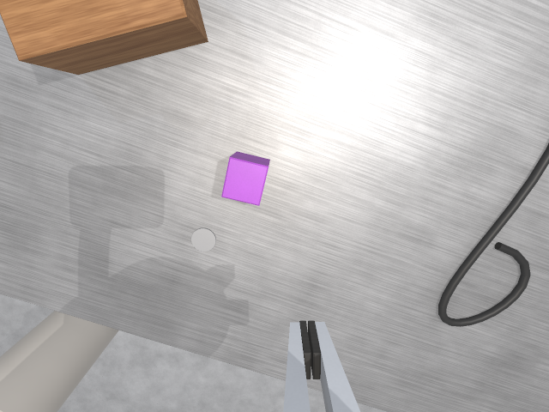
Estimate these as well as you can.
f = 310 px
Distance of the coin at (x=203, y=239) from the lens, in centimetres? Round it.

26 centimetres from the camera.

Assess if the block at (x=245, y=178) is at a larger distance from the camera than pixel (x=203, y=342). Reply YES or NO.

NO

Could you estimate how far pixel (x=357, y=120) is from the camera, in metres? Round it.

Its depth is about 0.24 metres.

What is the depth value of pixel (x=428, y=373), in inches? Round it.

It's about 12 inches away.

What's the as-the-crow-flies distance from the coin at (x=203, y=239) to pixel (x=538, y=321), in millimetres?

approx 307 millimetres

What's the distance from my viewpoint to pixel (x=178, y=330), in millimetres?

Roughly 286 millimetres from the viewpoint.

